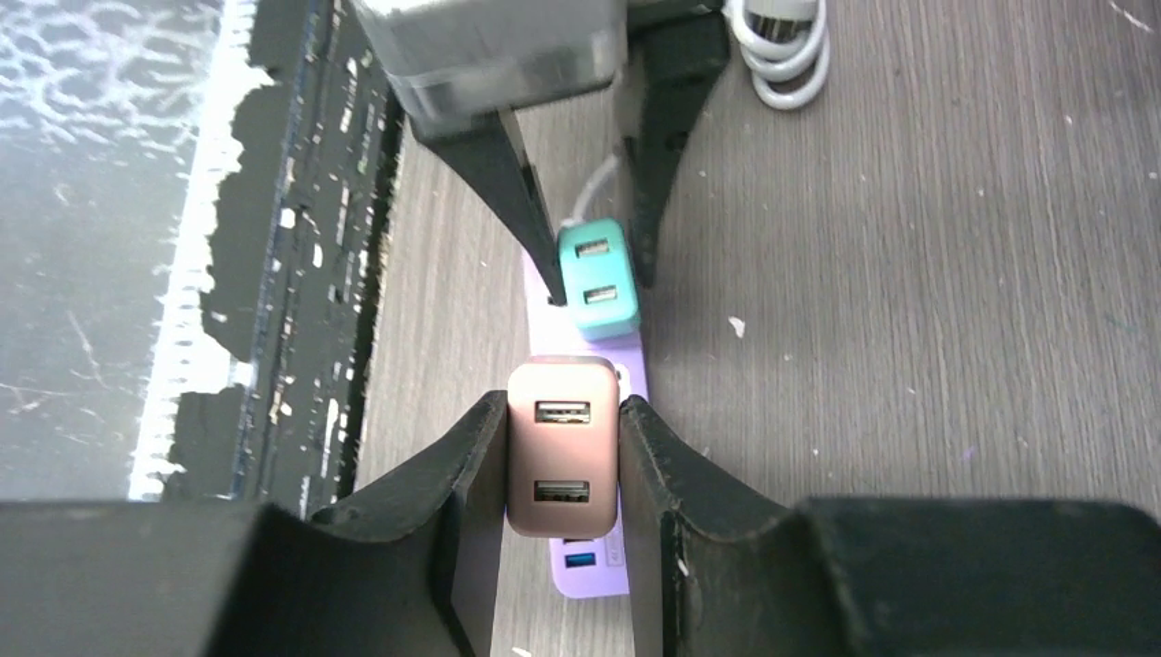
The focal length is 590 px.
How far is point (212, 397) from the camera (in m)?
0.33
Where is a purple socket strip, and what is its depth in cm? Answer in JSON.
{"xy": [598, 581], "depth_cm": 24.5}
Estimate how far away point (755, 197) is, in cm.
29.9
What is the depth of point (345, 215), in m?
0.34
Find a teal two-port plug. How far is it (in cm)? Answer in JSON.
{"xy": [594, 247], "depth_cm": 22.5}
